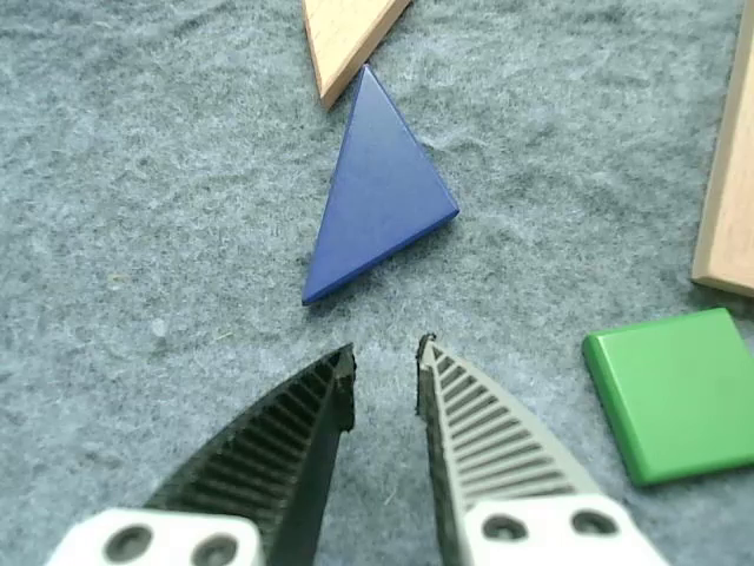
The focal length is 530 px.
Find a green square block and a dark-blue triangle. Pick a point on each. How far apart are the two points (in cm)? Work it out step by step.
Green square block: at (678, 389), depth: about 12.4 cm
Dark-blue triangle: at (377, 188), depth: about 13.8 cm
Gap in the image plane: about 8.5 cm
Depth gap = 13.8 - 12.4 = 1.4 cm
Distance = sqrt(gap in the image plane^2 + depth gap^2) = sqrt(8.5^2 + 1.4^2) = 8.6 cm
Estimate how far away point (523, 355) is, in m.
0.137
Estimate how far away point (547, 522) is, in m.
0.074
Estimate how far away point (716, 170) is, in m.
0.138
